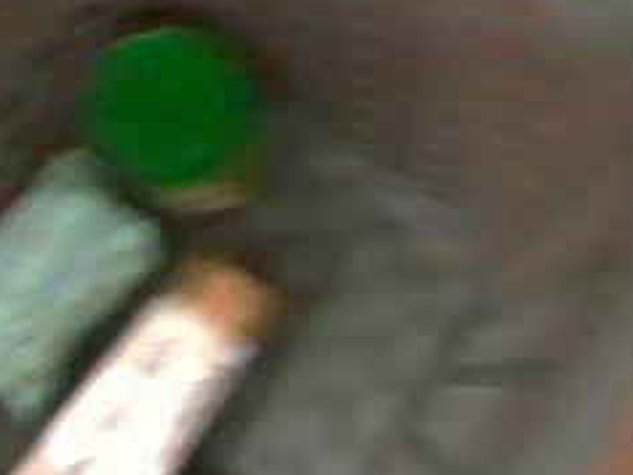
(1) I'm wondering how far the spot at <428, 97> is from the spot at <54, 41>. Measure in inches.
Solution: roughly 7.0 in
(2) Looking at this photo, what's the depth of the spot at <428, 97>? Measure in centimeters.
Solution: roughly 33.7 cm
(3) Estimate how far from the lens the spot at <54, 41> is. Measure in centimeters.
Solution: roughly 40.6 cm
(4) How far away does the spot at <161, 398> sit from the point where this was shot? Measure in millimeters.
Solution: roughly 397 mm
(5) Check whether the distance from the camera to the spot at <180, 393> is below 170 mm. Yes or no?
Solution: no
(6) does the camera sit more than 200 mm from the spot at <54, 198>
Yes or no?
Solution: yes
